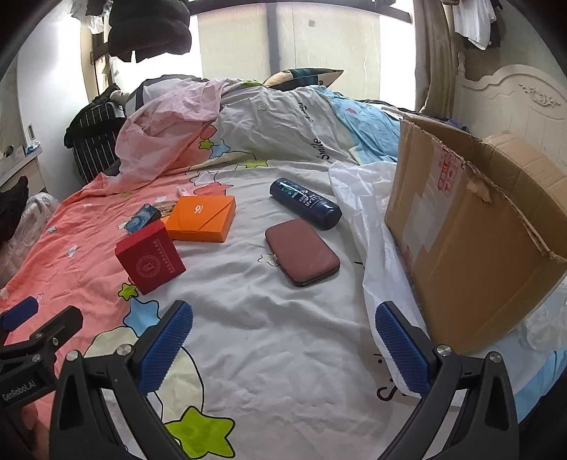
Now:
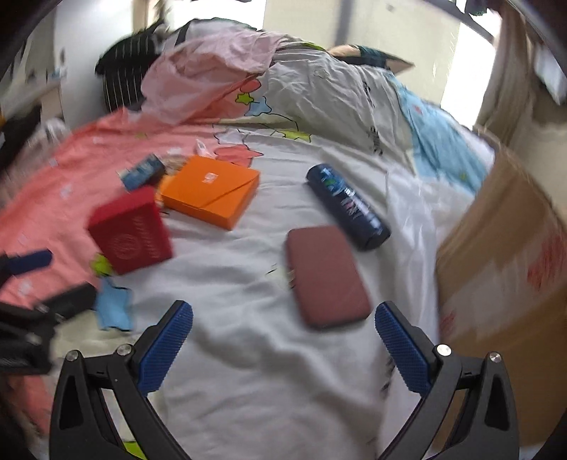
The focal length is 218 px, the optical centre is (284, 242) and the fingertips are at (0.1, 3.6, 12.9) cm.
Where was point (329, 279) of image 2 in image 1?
[302, 251]
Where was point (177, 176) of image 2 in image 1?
[171, 214]
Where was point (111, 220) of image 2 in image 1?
[137, 247]
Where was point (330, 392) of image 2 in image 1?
[326, 324]
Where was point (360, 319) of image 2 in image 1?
[332, 270]
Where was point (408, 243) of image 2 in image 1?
[351, 208]
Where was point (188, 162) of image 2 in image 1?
[177, 203]
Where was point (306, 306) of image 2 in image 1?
[290, 273]
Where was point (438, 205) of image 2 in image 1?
[380, 181]
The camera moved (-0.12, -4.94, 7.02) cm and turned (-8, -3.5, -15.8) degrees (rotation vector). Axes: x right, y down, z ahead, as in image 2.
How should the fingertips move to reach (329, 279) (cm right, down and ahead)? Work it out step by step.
Same point in image 1: (302, 251)
Lens distortion: small
With the camera's turn undone = (302, 251) rotated by (8, 3.5, 15.8) degrees = (316, 227)
Parallax in y = 227 − 279 = -52 px
Pixels from centre = 227 − 242 = -15 px
Depth = (focal length × move down − pixels from centre × move ahead) ÷ parallax = (218 × (-4.94) − (-15) × 7.02) ÷ (-52) = (-1076.92 − (-105.3)) ÷ (-52) = -971.62 ÷ (-52) = 18.7 cm
Right of the camera ≈ 4.0 cm
Down from the camera ≈ 3.3 cm
From the fingertips = (right, down, depth) − fingertips = (4.0, 3.3, 18.7) − (0.1, 3.6, 12.9) = (3.9, -0.3, 5.8) cm
Between the fingers? no
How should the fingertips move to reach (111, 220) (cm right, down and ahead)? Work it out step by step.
Same point in image 1: (137, 247)
Lens distortion: too large to triangulate
Depth by eye ≈ 13.6 cm
Right of the camera ≈ -14.0 cm
Down from the camera ≈ -1.7 cm
From the fingertips = (right, down, depth) − fingertips = (-14.0, -1.7, 13.6) − (0.1, 3.6, 12.9) = (-14.1, -5.3, 0.7) cm
Between the fingers? no
